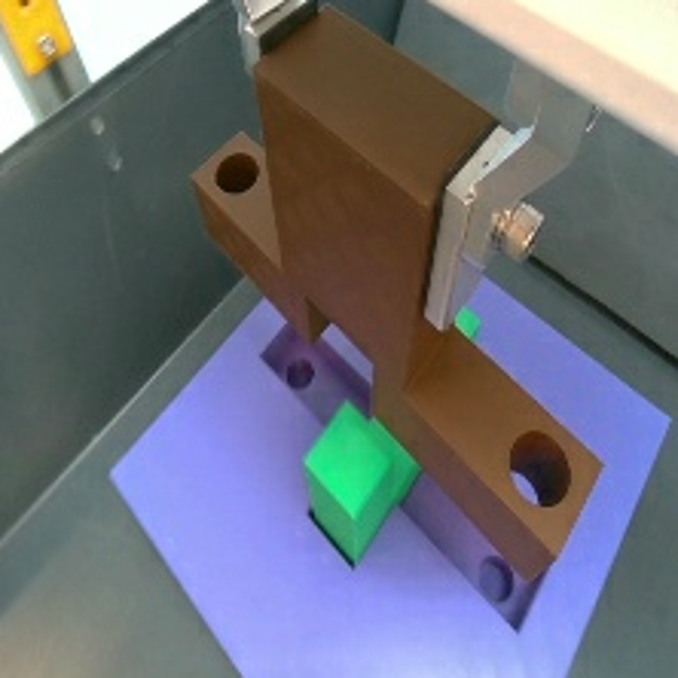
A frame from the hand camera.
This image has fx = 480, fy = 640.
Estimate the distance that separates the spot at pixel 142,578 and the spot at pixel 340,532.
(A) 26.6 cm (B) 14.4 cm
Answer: (B) 14.4 cm
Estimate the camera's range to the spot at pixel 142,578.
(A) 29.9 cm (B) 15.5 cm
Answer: (A) 29.9 cm
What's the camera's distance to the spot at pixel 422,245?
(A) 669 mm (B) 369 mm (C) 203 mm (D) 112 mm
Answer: (D) 112 mm
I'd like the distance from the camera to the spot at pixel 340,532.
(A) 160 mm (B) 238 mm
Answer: (B) 238 mm
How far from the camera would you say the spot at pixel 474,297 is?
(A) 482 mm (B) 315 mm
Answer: (B) 315 mm
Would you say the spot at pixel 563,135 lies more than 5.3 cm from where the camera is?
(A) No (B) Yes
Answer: (B) Yes
